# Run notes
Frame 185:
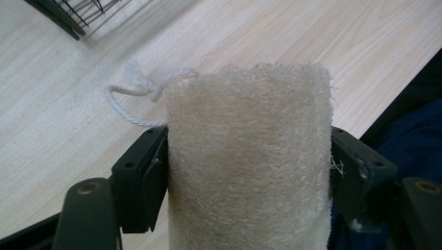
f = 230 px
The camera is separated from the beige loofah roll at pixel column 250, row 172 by 7 centimeters.
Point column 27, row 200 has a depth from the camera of 14 centimeters.
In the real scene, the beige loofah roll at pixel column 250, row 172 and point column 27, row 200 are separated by 16 centimeters, point to point.
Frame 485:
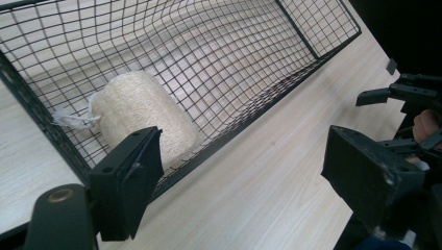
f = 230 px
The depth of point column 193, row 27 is 28 centimeters.
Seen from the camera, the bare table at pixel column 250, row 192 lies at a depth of 26 centimeters.
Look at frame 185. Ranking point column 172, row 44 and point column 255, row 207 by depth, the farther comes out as point column 172, row 44.
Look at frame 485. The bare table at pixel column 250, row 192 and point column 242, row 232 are 4 centimeters apart.
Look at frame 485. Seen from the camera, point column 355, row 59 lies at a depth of 43 centimeters.
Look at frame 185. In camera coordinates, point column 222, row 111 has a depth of 7 centimeters.
